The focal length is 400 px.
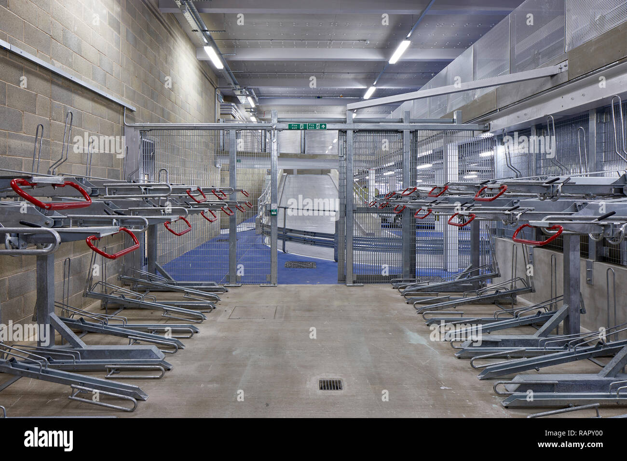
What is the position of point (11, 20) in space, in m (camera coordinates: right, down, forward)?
(-2.84, -1.97, 3.76)

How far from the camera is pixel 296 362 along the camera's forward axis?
353 cm

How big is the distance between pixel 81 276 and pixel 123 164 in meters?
2.03

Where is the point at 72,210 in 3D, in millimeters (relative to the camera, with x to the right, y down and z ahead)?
(-2072, -176, 3447)

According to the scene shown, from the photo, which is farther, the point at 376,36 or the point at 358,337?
the point at 376,36

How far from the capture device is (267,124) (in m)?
6.46

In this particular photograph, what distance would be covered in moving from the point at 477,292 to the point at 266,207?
4.48 meters

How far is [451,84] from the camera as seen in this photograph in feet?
27.6

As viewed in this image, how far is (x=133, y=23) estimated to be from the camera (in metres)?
6.60

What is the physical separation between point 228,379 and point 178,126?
452 cm

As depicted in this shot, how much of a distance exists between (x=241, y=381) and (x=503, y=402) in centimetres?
192

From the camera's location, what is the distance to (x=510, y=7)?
7.94 metres

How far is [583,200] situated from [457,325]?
206 cm

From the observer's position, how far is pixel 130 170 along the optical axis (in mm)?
6512

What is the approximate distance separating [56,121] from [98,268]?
2.01m

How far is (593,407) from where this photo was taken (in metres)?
2.73

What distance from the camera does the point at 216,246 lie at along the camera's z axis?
6.82 metres

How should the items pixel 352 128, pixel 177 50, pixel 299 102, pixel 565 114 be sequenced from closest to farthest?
pixel 565 114, pixel 352 128, pixel 177 50, pixel 299 102

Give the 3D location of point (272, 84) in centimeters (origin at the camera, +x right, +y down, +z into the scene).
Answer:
(-143, -506, 1386)

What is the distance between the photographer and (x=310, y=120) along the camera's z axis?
6484mm

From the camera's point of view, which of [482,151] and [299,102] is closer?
[482,151]
